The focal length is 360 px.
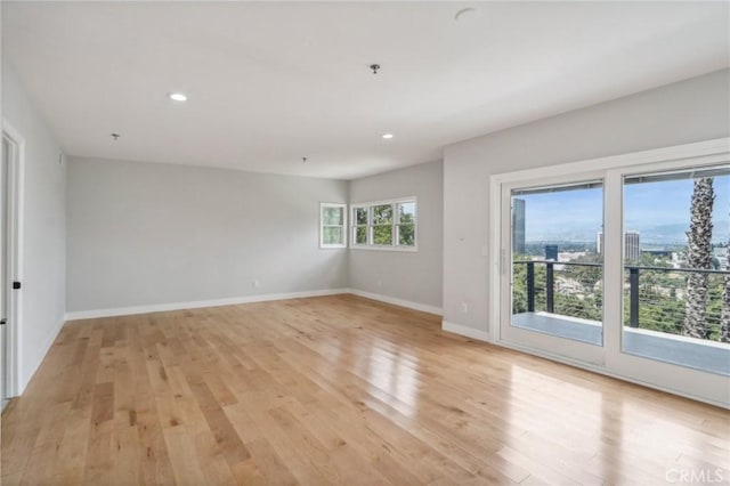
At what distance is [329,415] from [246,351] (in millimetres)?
1857

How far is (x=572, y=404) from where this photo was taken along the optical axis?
2.88 meters

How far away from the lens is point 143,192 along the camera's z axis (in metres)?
6.33

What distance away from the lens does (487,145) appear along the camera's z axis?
458 cm

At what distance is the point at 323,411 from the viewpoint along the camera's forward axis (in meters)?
2.78

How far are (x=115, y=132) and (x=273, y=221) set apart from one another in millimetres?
3390

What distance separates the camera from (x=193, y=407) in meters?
2.82

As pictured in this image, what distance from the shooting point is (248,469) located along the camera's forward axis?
6.82 feet

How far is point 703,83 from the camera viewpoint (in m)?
2.90

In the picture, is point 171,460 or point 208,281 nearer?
point 171,460

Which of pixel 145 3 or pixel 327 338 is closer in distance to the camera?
pixel 145 3

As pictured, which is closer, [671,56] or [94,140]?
[671,56]

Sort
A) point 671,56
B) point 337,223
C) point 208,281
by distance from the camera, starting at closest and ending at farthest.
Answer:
point 671,56 → point 208,281 → point 337,223

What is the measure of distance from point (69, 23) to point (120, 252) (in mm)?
4821

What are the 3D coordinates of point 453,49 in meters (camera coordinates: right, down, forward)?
(0.62, -1.35, 2.53)

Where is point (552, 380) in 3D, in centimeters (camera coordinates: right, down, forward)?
(175, 128, 337)

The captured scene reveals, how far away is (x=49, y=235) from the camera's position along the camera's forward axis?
435cm

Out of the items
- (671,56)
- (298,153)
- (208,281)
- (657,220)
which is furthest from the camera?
(208,281)

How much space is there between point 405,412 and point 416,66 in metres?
2.65

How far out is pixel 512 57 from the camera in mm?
2637

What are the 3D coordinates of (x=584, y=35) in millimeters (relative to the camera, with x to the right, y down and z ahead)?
(1428, -1346, 2352)

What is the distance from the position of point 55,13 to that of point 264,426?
9.49 feet

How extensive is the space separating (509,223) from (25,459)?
4690mm
